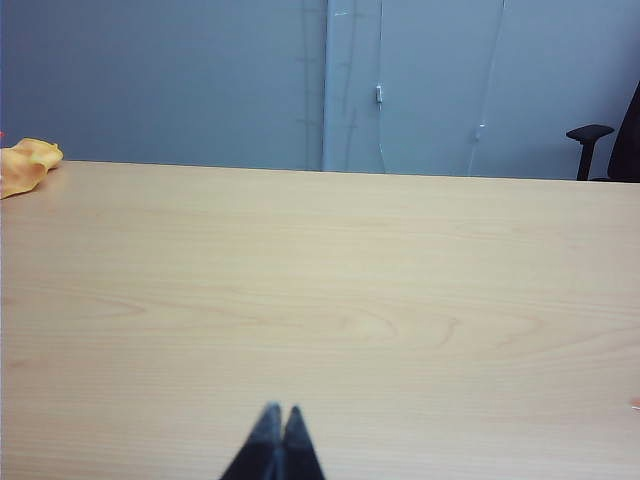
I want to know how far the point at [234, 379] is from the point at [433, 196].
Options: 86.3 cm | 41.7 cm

41.7 cm

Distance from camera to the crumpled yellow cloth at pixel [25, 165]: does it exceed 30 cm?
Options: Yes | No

Yes

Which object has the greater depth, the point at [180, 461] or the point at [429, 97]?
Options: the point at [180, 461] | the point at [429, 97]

the point at [429, 97]

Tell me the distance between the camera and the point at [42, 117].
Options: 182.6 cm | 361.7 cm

182.6 cm

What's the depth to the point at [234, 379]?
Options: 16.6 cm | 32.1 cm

32.1 cm

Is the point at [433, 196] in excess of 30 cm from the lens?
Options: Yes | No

Yes

